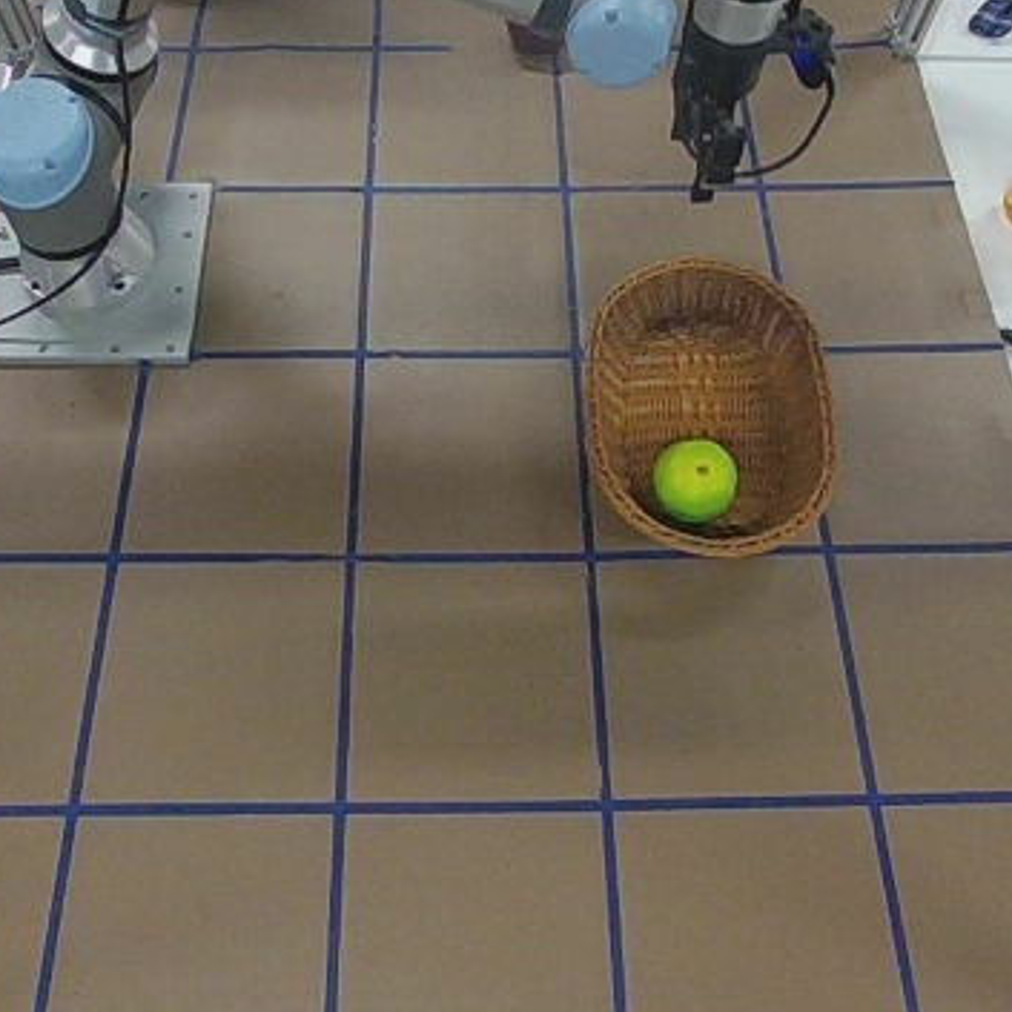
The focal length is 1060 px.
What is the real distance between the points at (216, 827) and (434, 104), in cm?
89.7
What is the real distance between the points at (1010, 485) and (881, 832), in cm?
38.8
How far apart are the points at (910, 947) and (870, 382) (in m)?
0.55
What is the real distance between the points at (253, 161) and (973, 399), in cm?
88.2
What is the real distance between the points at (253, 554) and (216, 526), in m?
0.05
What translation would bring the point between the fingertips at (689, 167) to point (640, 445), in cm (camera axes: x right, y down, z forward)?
-4.4, 28.3, 3.2
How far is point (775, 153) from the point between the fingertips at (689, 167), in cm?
30.4
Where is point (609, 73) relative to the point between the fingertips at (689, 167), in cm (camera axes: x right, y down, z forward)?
-12.0, -0.7, -28.2
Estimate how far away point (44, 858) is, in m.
0.93
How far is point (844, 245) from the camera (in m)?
1.25
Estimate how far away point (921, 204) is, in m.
1.28
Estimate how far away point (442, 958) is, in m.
0.89
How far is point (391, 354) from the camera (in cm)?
118.2
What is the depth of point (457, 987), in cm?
87.4
